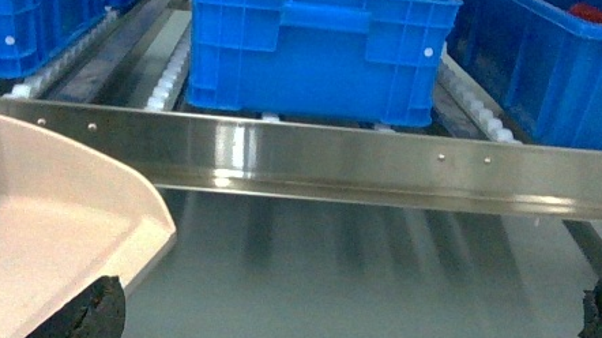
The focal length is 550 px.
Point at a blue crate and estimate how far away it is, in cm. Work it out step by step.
Location: (308, 30)
Opposite edges: (192, 20), (443, 43)
Apparent size = √((443 - 192)² + (43 - 20)²) = 252 px
Physical size ≈ 29.4 cm
Distance from the camera = focal length × physical size / apparent size = 550 × 29.4 / 252 = 64.2 cm
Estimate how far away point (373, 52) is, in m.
0.658
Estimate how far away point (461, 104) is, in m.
0.800
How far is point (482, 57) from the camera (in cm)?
89.9
